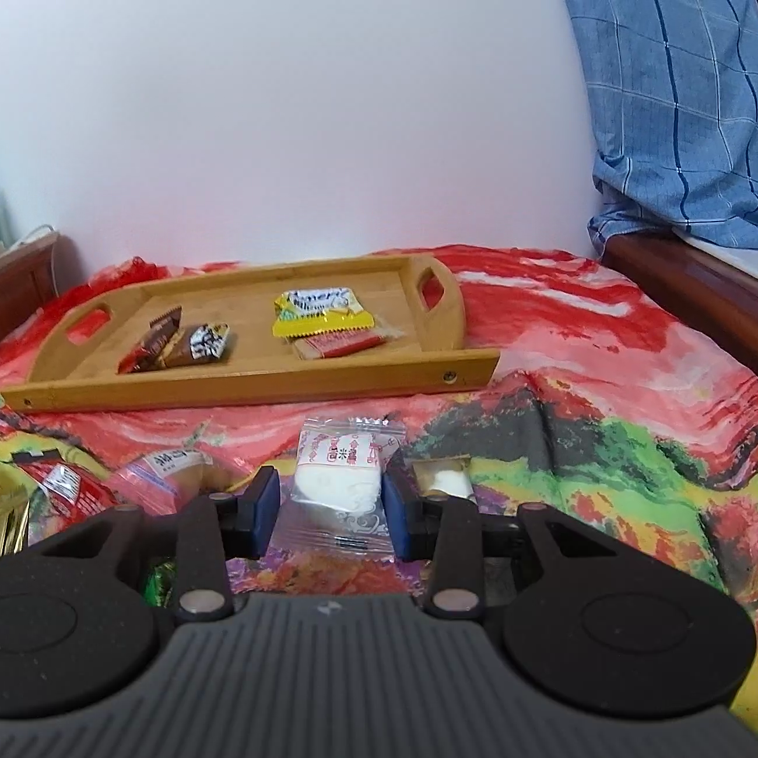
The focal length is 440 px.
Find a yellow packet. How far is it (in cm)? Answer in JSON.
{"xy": [334, 309], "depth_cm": 34.1}
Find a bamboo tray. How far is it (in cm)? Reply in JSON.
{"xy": [259, 369], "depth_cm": 26.6}
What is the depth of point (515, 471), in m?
0.201
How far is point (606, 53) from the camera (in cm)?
40.6
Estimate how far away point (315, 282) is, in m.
0.470
